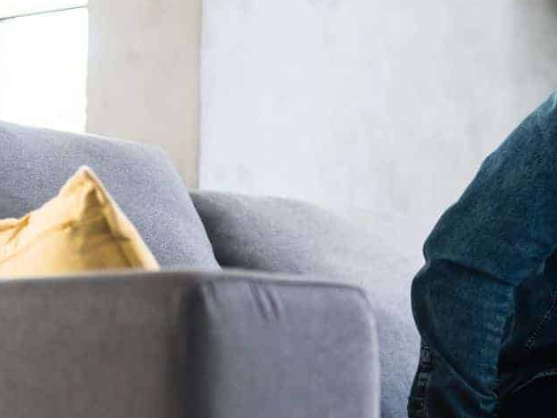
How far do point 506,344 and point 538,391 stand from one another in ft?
0.25

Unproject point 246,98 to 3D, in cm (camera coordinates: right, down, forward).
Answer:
(-6, -22, 342)

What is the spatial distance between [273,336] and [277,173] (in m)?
2.20

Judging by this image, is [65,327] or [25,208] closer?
[65,327]

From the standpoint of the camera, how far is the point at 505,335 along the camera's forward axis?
1.89 metres

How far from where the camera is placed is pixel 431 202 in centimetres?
398

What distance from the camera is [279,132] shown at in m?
3.51

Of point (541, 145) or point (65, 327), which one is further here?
point (541, 145)

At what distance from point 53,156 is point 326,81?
5.39ft

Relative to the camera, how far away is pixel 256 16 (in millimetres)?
3473

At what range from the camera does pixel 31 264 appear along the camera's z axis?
1.68 metres

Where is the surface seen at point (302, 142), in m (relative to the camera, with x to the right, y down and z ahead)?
(0.05, -0.14, 3.57)

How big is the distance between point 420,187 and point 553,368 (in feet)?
6.89

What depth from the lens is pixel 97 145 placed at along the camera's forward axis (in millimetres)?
2167

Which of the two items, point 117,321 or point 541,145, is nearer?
point 117,321

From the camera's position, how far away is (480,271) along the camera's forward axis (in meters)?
1.71

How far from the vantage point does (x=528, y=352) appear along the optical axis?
1.88 m

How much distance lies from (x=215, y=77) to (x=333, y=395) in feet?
6.76

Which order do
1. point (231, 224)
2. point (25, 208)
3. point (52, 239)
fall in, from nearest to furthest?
point (52, 239)
point (25, 208)
point (231, 224)

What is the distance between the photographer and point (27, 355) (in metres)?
1.33

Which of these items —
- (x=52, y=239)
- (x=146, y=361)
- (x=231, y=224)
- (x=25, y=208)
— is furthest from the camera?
(x=231, y=224)

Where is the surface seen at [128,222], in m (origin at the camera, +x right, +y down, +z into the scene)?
(-0.15, 0.01, 1.72)

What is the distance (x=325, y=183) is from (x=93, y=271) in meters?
2.17
